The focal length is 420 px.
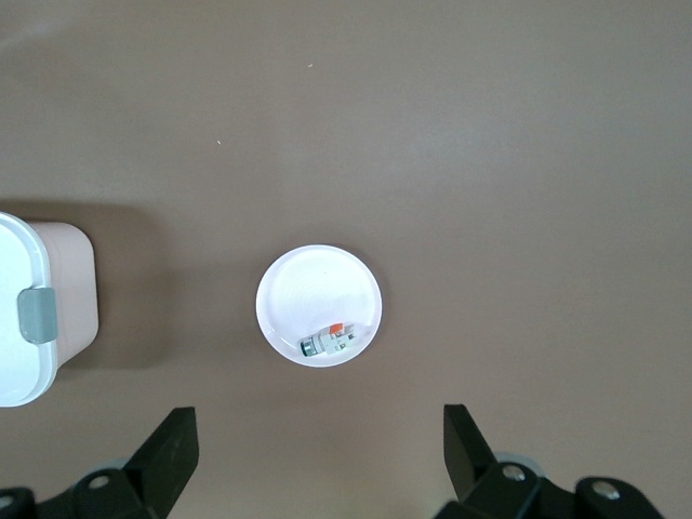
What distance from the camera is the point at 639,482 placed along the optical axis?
0.66 metres

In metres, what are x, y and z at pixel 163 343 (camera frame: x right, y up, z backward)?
(-0.287, -0.128, -0.649)

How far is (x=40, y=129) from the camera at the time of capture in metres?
0.60

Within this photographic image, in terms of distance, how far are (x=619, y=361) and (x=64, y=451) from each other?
2.946ft

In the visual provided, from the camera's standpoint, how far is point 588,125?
58.0cm

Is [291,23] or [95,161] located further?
[95,161]

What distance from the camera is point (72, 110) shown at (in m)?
0.60

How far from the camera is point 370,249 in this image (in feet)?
2.02

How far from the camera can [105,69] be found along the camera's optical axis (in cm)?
58.7

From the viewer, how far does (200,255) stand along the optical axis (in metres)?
0.63

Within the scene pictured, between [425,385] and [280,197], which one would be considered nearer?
[280,197]

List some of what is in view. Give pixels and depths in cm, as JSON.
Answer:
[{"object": "pink plate", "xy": [313, 287], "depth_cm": 62.3}]

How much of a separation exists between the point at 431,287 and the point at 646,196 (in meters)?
0.33

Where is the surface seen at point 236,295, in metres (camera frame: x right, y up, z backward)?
(-0.170, -0.052, -0.634)

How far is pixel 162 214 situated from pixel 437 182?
405mm

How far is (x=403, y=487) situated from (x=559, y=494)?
65.3 cm

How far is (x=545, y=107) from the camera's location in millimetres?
578

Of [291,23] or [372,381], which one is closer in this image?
[291,23]
